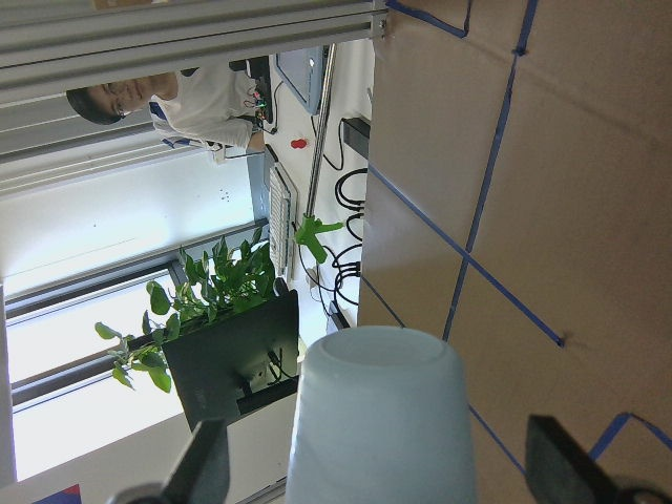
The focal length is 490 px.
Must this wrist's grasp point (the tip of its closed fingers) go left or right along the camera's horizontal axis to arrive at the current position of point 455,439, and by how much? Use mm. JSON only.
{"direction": "right", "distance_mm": 26}

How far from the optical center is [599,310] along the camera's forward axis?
461 mm

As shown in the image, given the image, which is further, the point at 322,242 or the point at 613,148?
the point at 322,242

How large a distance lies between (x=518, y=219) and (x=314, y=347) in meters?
0.404

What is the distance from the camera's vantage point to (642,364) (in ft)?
1.438

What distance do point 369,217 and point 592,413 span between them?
0.444 metres

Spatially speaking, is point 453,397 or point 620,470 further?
point 620,470

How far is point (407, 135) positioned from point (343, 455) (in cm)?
55.1

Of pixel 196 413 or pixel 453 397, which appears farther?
pixel 196 413

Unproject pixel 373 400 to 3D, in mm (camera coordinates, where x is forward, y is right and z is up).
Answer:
(151, 11, -46)

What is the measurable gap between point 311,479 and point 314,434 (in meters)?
0.014

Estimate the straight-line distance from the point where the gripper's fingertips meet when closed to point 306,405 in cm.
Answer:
2.4

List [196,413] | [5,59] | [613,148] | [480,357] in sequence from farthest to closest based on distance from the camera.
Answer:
1. [196,413]
2. [480,357]
3. [5,59]
4. [613,148]

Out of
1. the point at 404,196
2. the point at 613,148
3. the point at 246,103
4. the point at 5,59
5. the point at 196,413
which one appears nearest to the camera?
the point at 613,148

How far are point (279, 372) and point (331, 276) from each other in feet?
0.961

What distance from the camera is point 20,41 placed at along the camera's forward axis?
17.00 inches

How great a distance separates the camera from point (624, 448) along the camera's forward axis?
0.487 m

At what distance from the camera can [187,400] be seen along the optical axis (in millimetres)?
1166

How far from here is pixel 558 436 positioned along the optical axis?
12.9 cm

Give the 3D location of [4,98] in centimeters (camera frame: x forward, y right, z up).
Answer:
(45.0, -31.0, 14.3)

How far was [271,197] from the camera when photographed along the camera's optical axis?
145.3cm

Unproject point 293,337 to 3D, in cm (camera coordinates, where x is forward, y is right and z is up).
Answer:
(123.3, -11.3, -21.6)

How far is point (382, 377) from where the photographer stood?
0.152 metres

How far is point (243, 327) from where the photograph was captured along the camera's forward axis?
1.102m

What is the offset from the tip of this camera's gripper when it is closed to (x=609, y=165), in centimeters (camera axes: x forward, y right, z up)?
(24.5, 21.4, 13.0)

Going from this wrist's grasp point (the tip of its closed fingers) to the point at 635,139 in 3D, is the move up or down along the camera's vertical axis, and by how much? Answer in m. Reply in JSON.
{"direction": "up", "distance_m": 0.145}

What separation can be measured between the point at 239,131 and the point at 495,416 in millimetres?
1345
